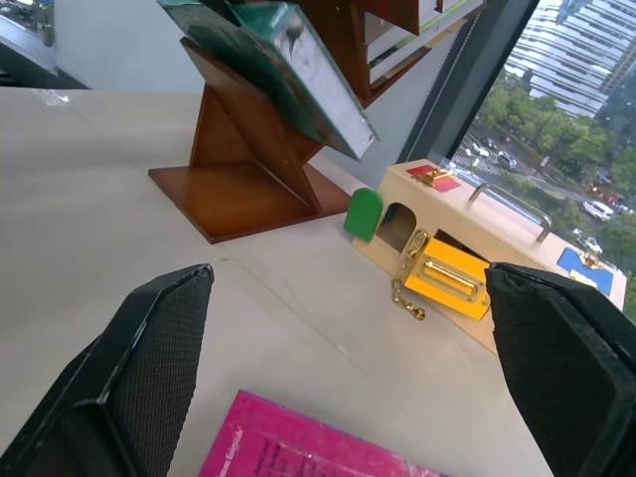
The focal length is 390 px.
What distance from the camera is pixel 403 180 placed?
0.47m

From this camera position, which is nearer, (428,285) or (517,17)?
(428,285)

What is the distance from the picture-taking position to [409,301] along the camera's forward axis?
483 millimetres

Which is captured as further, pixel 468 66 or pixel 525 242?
pixel 468 66

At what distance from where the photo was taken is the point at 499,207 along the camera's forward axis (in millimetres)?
495

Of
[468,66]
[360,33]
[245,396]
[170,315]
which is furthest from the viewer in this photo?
[468,66]

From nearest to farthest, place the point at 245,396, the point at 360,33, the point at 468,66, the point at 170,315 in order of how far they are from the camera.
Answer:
the point at 170,315 < the point at 245,396 < the point at 360,33 < the point at 468,66

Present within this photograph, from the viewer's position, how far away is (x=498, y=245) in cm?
42.5

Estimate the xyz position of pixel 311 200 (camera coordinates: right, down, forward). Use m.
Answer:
(-0.004, -0.053, 0.541)

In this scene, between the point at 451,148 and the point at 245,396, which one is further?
the point at 451,148

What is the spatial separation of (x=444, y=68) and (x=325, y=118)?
52.9 centimetres

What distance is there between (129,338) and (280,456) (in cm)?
23.1

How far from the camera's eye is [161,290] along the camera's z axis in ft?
0.26

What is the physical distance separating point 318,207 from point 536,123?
66.4 centimetres

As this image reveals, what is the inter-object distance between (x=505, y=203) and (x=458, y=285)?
15.1 centimetres

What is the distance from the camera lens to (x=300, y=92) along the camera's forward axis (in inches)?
14.23

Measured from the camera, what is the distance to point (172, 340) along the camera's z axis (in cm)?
7.7

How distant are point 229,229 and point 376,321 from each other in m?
0.20

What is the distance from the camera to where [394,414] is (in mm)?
343

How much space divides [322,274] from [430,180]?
180 mm

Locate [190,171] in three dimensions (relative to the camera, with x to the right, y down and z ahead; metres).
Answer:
(-0.169, -0.092, 0.532)

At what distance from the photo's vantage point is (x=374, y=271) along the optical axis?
0.51 meters

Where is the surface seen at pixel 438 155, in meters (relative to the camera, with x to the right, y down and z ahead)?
(0.286, -0.192, 0.901)
